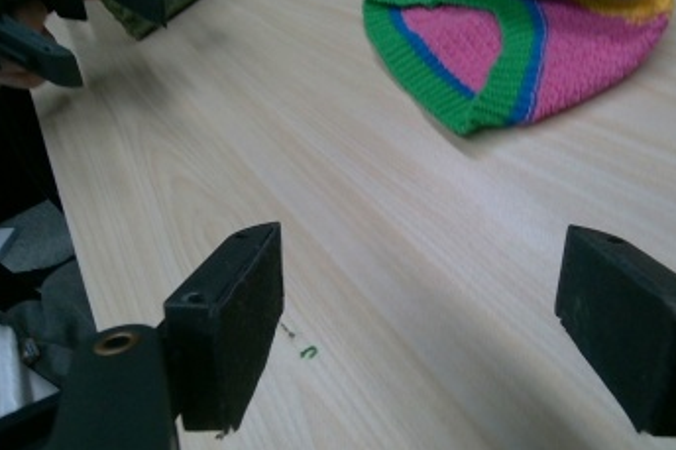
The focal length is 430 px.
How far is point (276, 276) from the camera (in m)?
0.091
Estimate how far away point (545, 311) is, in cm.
14.1
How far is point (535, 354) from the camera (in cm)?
13.5
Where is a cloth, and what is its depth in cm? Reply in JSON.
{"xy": [523, 50], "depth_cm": 20.0}
